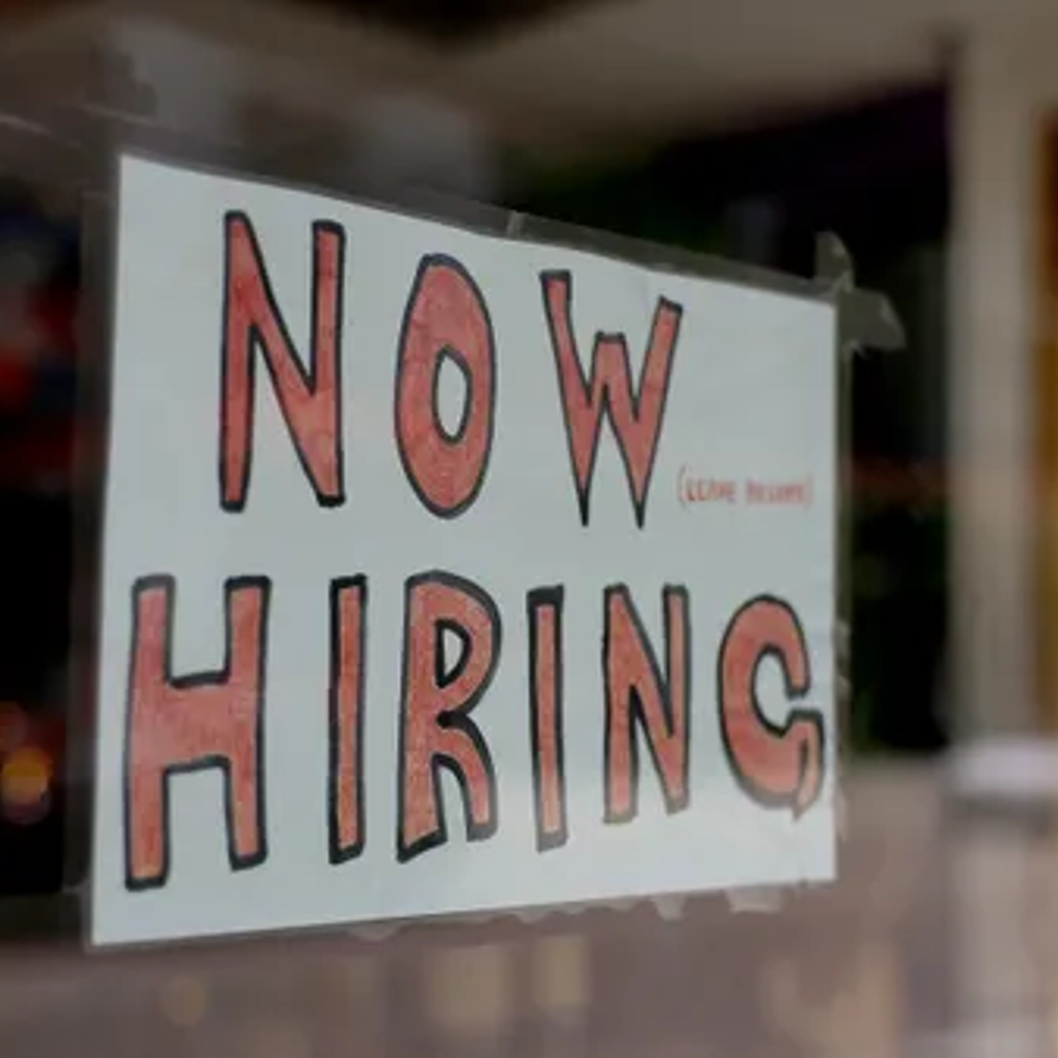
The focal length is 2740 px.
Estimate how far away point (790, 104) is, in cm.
119.2
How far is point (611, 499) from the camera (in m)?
0.921
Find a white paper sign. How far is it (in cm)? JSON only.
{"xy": [449, 574], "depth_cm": 87.4}
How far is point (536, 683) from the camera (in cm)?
89.3
